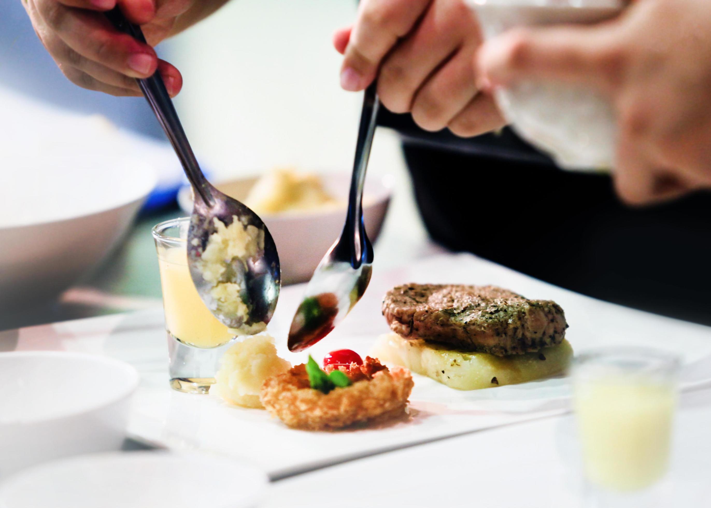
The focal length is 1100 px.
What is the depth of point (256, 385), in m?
0.496
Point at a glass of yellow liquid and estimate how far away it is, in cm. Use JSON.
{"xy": [187, 315], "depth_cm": 52.0}
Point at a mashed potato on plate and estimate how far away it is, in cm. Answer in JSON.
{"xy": [247, 371], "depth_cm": 49.8}
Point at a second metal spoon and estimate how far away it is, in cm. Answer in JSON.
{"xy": [203, 226], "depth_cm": 50.6}
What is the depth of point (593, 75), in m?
0.348
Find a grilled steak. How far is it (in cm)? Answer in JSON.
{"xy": [473, 318], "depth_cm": 51.8}
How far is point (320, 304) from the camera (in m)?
0.520
